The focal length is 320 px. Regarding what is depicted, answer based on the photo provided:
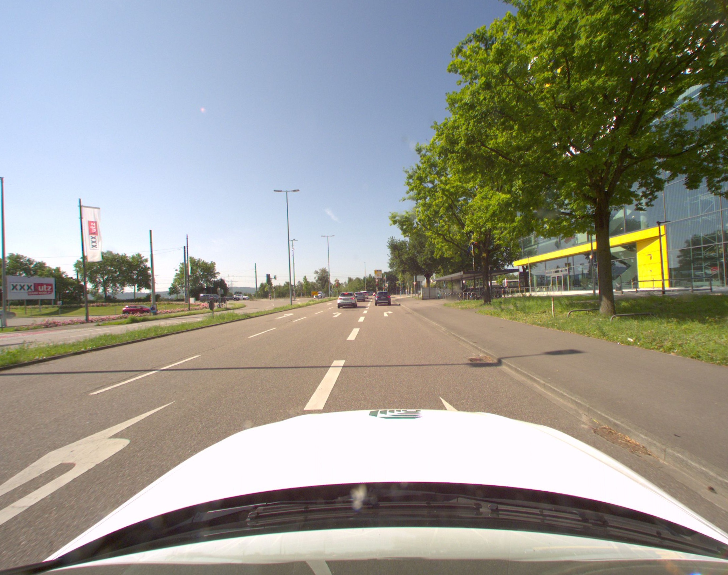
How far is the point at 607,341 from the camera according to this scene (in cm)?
701

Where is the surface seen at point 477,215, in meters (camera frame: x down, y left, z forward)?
(-3.32, -5.40, 14.55)

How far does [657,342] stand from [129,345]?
14.3 metres

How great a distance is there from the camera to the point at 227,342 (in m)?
10.7

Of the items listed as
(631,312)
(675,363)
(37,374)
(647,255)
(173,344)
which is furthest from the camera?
(647,255)

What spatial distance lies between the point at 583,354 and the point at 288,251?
3102 cm

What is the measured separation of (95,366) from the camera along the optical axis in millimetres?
7578

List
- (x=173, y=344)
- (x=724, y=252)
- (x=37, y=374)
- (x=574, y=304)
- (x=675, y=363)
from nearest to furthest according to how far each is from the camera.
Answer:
(x=675, y=363), (x=37, y=374), (x=173, y=344), (x=574, y=304), (x=724, y=252)

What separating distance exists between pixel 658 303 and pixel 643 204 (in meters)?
5.81

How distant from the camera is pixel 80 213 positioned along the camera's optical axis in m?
31.6

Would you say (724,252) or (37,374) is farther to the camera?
(724,252)

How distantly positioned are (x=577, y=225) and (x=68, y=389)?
14661mm

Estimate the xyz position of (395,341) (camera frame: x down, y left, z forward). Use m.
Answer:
(1.64, -1.02, 9.61)

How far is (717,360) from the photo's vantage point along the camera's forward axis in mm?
4708

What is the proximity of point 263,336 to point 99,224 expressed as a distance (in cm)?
3083

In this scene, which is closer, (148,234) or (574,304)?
(574,304)

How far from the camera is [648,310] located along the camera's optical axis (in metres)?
10.9

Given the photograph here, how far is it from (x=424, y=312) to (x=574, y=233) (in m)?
10.9

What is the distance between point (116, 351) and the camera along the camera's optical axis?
9561 mm

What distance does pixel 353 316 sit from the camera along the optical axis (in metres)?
19.9

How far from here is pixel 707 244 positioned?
2052 centimetres

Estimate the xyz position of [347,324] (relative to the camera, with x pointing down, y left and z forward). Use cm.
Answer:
(175, 71, 1538)
